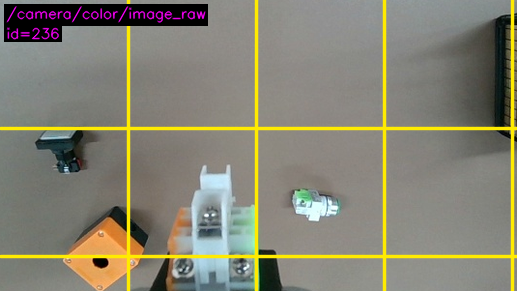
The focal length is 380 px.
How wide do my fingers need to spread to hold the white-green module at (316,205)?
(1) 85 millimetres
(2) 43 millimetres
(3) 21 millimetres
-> 2
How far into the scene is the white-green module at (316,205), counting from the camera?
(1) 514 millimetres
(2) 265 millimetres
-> 1
